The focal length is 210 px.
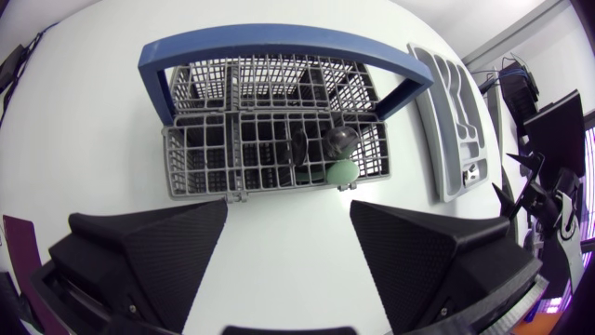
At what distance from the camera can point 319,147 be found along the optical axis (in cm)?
19.3

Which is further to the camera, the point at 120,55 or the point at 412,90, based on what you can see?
the point at 120,55

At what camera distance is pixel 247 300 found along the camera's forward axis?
0.803ft

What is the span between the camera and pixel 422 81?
13.4 centimetres

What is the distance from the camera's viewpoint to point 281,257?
272 millimetres

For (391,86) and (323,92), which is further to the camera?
(391,86)

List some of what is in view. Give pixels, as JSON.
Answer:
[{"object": "cutlery basket", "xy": [270, 130]}]

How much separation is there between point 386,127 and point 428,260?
19.2 centimetres

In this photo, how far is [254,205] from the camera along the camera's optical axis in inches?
11.07

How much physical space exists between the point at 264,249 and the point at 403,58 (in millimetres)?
274

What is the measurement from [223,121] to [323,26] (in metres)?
0.352

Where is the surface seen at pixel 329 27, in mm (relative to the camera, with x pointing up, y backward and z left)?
(271, -397, -89)

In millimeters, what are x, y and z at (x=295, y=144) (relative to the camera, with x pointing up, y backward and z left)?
(6, -177, -6)

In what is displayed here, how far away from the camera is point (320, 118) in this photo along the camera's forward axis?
0.653 ft

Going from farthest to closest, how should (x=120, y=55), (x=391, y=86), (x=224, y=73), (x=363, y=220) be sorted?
(x=391, y=86), (x=120, y=55), (x=224, y=73), (x=363, y=220)

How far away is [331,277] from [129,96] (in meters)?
0.436

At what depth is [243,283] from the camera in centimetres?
25.0

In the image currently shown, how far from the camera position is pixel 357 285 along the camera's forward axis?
285 millimetres
